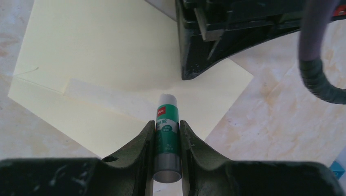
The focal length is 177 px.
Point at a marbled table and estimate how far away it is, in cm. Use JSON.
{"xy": [286, 114], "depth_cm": 26.9}
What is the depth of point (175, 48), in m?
0.175
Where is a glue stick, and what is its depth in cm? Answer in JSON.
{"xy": [166, 142], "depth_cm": 12.2}
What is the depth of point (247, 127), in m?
0.259
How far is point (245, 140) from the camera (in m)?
0.273
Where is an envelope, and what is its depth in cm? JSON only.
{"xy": [93, 53], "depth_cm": 15.7}
